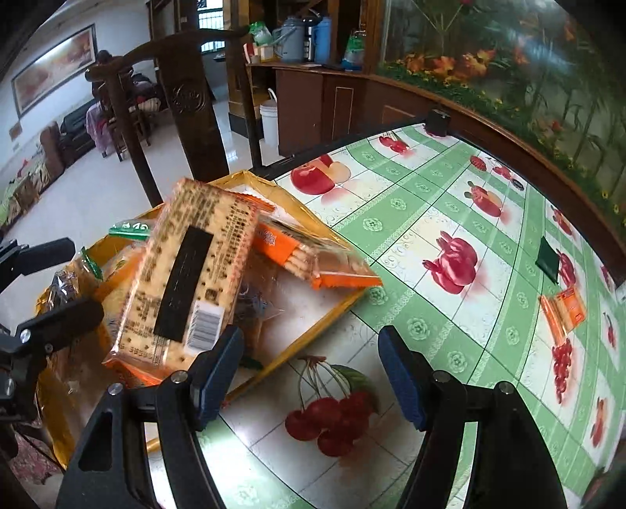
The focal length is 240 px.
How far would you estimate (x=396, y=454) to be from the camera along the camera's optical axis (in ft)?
0.408

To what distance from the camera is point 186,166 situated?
5.540ft

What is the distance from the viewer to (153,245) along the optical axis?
103 mm

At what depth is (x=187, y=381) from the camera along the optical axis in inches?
2.66

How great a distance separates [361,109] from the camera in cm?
117.2

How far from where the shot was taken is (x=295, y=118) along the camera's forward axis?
4.470ft

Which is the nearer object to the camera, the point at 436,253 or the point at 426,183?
the point at 436,253

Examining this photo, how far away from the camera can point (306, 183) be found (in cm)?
29.1

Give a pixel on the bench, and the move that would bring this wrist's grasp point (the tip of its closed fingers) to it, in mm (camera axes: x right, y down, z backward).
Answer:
(430, 219), offset (146, -91, -136)

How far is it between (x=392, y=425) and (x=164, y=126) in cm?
352.7

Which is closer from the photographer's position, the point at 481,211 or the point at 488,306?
the point at 488,306

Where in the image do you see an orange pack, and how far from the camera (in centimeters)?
[184, 274], 10.7 centimeters

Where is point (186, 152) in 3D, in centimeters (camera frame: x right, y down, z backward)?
(-31.4, -28.2, -50.3)

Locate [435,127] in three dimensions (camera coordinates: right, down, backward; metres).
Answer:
(0.289, -0.315, -0.435)

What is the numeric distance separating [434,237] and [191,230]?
24.4 cm

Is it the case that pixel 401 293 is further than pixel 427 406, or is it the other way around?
pixel 401 293

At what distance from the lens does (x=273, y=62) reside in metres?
1.188

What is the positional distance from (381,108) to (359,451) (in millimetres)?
1423
